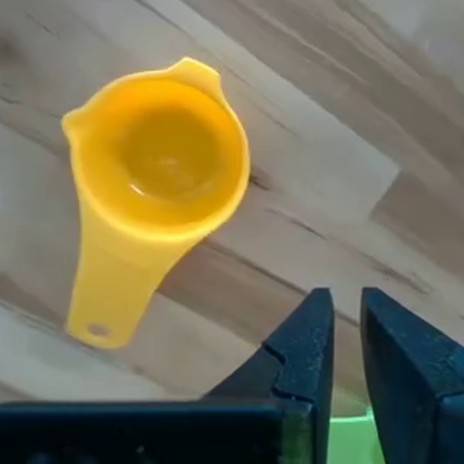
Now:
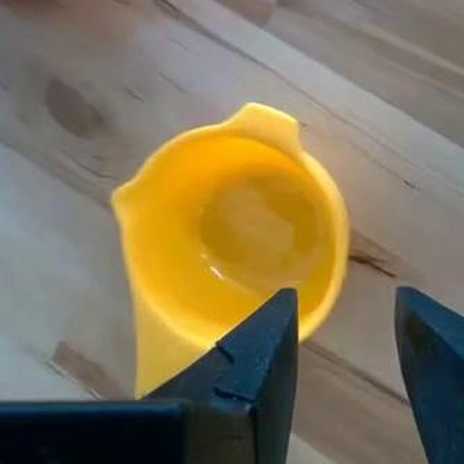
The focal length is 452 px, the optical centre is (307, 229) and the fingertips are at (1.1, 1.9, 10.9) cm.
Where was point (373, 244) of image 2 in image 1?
[254, 167]
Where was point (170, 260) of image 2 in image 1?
[104, 175]
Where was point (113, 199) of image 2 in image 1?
[63, 122]
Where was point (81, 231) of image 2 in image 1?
out of view
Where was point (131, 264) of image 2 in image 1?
[79, 180]
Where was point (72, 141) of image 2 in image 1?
out of view
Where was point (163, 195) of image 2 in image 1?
[102, 122]
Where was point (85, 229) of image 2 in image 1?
out of view
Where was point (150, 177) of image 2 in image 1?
[96, 106]
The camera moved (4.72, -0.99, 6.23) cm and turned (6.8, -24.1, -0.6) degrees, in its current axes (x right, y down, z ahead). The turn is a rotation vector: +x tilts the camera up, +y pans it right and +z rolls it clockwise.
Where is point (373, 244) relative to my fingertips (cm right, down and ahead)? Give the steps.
In image 1: (254, 167)
Lens distortion: small
Corrected for the turn = (254, 167) rotated by (-6.8, 24.1, 0.6) degrees = (449, 221)
Shift in x = 449 − 373 = 76 px
Pixels from centre = 449 − 307 = 142 px
Depth = (focal length × move right − pixels from centre × move ahead) ÷ shift = (452 × 4.72 − 142 × 6.23) ÷ 76 = (2133.44 − 884.66) ÷ 76 = 1248.78 ÷ 76 = 16.4 cm
Right of the camera = (x − centre x) × depth ÷ focal length = (373 − 307) × 16.4 ÷ 452 = 2.4 cm
Down from the camera = (y − centre y) × depth ÷ focal length = (244 − 229) × 16.4 ÷ 452 = 0.5 cm
From the fingertips = (right, down, depth) − fingertips = (2.4, 0.5, 16.4) − (1.1, 1.9, 10.9) = (1.3, -1.4, 5.5) cm
Between the fingers? no
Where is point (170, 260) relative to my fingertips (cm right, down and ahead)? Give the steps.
In image 1: (104, 175)
Lens distortion: small
Corrected for the turn = (104, 175) rotated by (-6.8, 24.1, 0.6) degrees = (307, 231)
Shift in x = 307 − 170 = 137 px
Pixels from centre = 307 − 307 = 0 px
Depth = (focal length × move right − pixels from centre × move ahead) ÷ shift = (452 × 4.72 − 0 × 6.23) ÷ 137 = (2133.44 − 0) ÷ 137 = 2133.44 ÷ 137 = 15.6 cm
Right of the camera = (x − centre x) × depth ÷ focal length = (170 − 307) × 15.6 ÷ 452 = -4.7 cm
Down from the camera = (y − centre y) × depth ÷ focal length = (260 − 229) × 15.6 ÷ 452 = 1.1 cm
From the fingertips = (right, down, depth) − fingertips = (-4.7, 1.1, 15.6) − (1.1, 1.9, 10.9) = (-5.8, -0.8, 4.7) cm
Between the fingers? no
